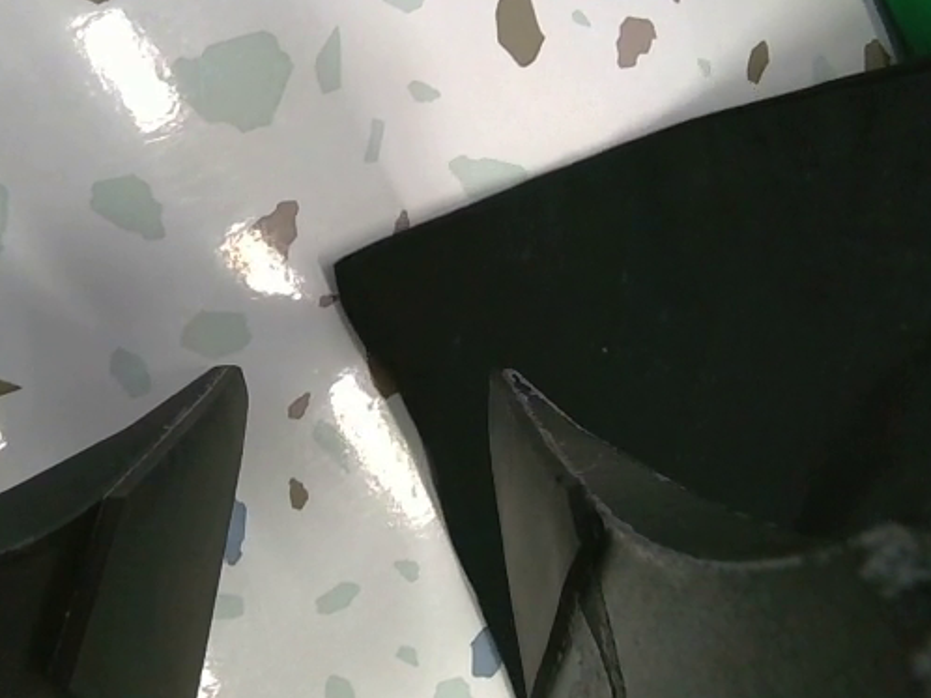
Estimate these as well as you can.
Q: Relative to the gripper, how far over to the left or right is the dark cloth located at 743,292, in meters?
A: Right: 0.112 m.
Q: Given the gripper's current pointing direction, how far ahead of the fingertips is the dark cloth located at 743,292, in meters?
A: 0.061 m.
